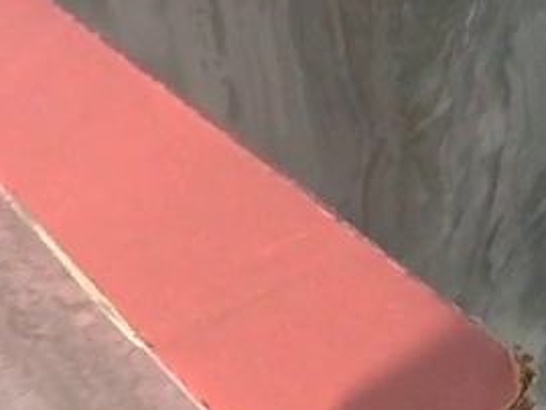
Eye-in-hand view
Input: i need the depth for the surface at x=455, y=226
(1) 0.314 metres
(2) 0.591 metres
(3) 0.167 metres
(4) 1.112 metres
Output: 1
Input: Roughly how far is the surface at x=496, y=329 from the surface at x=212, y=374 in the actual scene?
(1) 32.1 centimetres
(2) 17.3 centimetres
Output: 1
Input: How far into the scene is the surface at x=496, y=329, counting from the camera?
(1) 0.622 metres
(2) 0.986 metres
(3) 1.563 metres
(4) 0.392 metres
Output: 4
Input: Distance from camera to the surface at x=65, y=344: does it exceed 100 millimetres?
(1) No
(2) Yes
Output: 2
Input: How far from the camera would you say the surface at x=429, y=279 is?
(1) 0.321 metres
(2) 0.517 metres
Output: 1
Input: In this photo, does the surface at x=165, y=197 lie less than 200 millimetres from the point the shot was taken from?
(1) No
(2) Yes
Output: 2
